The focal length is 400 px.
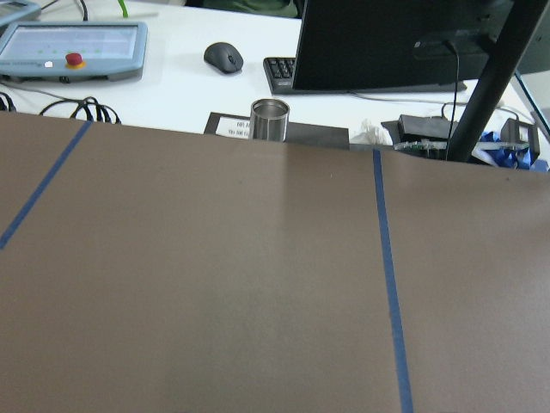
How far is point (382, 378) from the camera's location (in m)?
0.343

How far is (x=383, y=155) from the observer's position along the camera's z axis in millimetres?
551

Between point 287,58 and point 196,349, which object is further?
point 287,58

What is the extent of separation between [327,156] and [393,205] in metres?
0.113

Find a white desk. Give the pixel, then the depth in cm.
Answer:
(173, 86), 81.5 cm

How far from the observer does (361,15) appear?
0.517 m

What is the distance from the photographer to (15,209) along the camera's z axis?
433 millimetres

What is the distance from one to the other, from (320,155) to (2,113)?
1.448 ft

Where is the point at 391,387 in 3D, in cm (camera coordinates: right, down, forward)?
(9.8, 15.5, 33.9)

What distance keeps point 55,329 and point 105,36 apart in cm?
73.9

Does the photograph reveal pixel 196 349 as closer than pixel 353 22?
Yes

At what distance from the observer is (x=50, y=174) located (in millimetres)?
474

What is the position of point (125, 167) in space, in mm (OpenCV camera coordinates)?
(-186, -47, 493)

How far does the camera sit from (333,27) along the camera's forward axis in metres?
0.522

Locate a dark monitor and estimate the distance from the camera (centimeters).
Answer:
(387, 44), 56.1 centimeters

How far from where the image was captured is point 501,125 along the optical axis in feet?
2.664

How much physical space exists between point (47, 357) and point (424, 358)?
326mm

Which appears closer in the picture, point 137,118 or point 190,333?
point 190,333

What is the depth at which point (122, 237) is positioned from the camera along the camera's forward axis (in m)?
0.420
